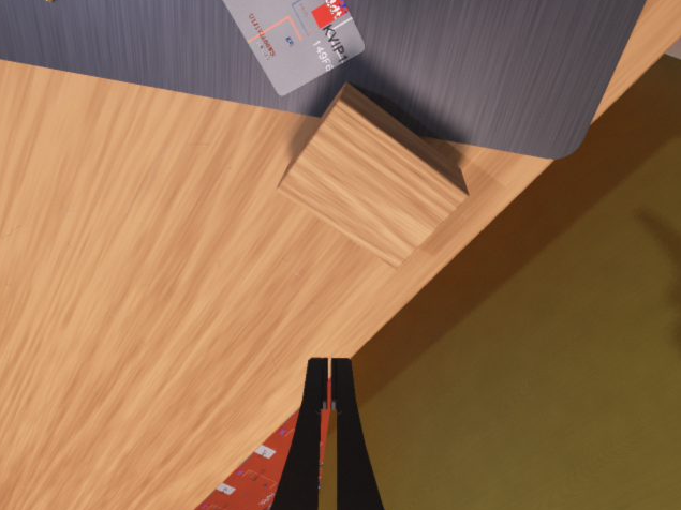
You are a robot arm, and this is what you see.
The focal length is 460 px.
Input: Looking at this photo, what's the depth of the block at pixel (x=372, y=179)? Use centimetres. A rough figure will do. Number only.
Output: 24
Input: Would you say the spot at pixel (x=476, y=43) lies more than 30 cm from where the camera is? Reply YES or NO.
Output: NO
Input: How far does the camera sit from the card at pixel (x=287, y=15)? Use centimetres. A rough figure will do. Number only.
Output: 23
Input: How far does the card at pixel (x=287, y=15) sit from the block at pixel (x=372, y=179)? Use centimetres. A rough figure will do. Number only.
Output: 9
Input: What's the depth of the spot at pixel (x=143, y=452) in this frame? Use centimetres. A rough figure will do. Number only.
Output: 46
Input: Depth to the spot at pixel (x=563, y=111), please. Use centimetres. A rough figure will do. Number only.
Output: 25
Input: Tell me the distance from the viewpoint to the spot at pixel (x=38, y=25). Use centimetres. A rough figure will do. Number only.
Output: 25
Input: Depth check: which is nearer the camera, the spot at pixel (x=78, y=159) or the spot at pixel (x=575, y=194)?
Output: spot at pixel (x=78, y=159)
